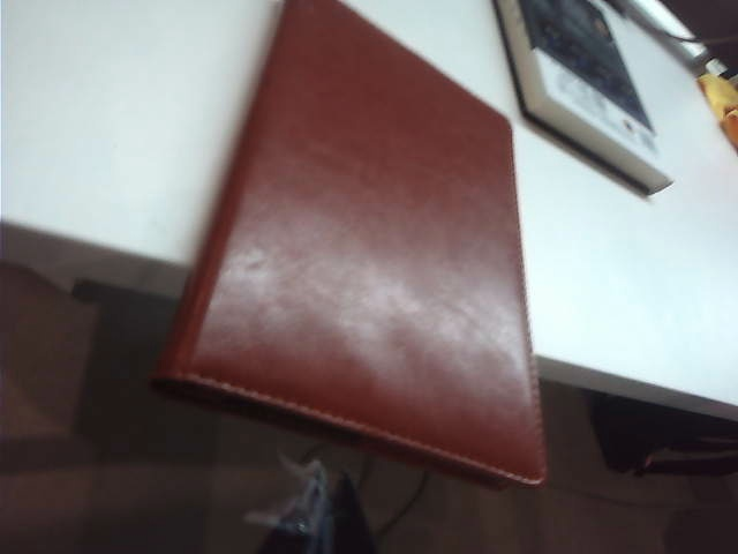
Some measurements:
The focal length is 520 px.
[request] hand lined up w/ the red book at (370, 287) to within 4 cm?
[A] Yes
[B] No
[reply] [A] Yes
[request] If the hand keeps moving straight where it points, how far until the fingertips are level with the red book at (370, 287)?
[A] 16.3 cm
[B] 10.0 cm
[C] 6.1 cm
[D] 3.8 cm
[reply] [B] 10.0 cm
